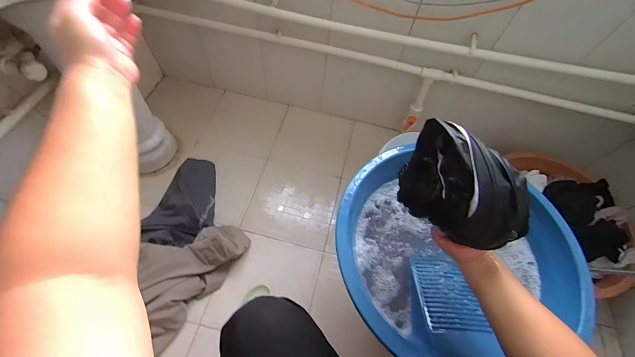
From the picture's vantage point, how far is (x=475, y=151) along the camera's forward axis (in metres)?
0.38

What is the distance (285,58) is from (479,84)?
27.21 inches

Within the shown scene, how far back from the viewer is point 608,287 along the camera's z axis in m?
0.84

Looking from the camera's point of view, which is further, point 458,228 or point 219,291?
point 219,291

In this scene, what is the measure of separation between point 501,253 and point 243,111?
3.596 ft

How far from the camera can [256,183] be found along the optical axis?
1085mm

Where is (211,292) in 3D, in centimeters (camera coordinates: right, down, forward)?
(-32.5, 34.9, 86.8)

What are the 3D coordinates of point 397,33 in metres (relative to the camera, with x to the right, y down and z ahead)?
(0.245, -0.446, 0.870)

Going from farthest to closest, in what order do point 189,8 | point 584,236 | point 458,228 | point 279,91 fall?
point 279,91 > point 189,8 > point 584,236 > point 458,228

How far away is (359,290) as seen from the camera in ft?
1.71

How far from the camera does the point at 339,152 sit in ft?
3.79

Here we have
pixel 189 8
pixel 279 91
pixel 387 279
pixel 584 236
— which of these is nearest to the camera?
pixel 387 279

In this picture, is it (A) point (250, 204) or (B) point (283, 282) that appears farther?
(A) point (250, 204)

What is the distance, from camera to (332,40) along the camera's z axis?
0.95 metres

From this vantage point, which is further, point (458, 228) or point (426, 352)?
point (426, 352)

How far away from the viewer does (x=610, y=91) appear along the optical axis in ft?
2.72

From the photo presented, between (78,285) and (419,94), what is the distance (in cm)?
104.5

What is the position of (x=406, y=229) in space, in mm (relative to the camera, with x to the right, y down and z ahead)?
(205, 117, 649)

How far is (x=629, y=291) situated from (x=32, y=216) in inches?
49.48

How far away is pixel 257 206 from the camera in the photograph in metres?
1.03

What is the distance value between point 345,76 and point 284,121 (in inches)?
13.19

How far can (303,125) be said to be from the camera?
1.23 m
